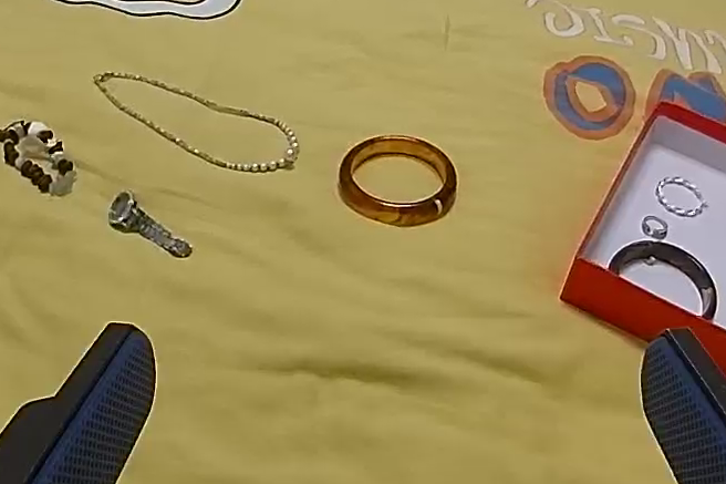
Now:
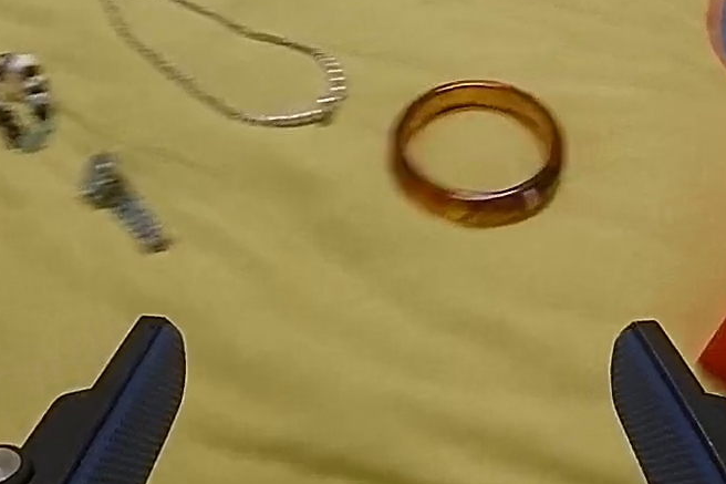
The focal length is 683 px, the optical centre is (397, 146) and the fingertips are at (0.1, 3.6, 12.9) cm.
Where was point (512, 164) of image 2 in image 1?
[423, 186]
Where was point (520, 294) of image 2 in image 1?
[438, 263]
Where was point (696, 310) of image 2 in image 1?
[551, 268]
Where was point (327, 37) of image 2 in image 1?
[277, 111]
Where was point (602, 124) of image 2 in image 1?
[474, 162]
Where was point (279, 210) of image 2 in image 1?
[266, 224]
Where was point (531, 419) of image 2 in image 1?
[461, 331]
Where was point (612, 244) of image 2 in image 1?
[491, 232]
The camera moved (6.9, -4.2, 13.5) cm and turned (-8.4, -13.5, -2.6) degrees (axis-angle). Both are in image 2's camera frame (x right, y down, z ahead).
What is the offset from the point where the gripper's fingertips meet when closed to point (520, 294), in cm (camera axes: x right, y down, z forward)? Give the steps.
Match in image 1: (438, 263)
Lens distortion: small
With the camera's turn undone = (438, 263) rotated by (8.4, 13.5, 2.6) degrees = (600, 170)
Shift in y = 170 - 294 = -124 px
Pixels from centre = 170 - 146 = 24 px
Depth = (focal length * move down - pixels from centre * move ahead) / shift = (683 * (-4.2) - 24 * 13.5) / (-124) = (-2868.6 - 324) / (-124) = -3192.6 / (-124) = 25.7 cm
Right of the camera ≈ 4.8 cm
Down from the camera ≈ 5.7 cm
Offset = (right, down, depth) - fingertips = (4.8, 5.7, 25.7) - (0.1, 3.6, 12.9) = (4.7, 2.1, 12.8) cm
Is that point where the fingertips would close? no
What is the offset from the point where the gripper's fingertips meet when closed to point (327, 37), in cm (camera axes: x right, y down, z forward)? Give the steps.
Match in image 1: (277, 111)
Lens distortion: small
With the camera's turn undone = (277, 111) rotated by (8.4, 13.5, 2.6) degrees = (443, 8)
Shift in x = 443 - 327 = 116 px
Pixels from centre = 443 - 397 = 46 px
Depth = (focal length * move right - pixels from centre * move ahead) / shift = (683 * 6.9 - 46 * 13.5) / 116 = (4712.7 - 621) / 116 = 4091.7 / 116 = 35.3 cm
Right of the camera = (x - centre x) * depth / focal length = (327 - 397) * 35.3 / 683 = -3.6 cm
Down from the camera = (y - centre y) * depth / focal length = (37 - 146) * 35.3 / 683 = -5.6 cm
Offset = (right, down, depth) - fingertips = (-3.6, -5.6, 35.3) - (0.1, 3.6, 12.9) = (-3.7, -9.2, 22.4) cm
Is that point where the fingertips would close? no
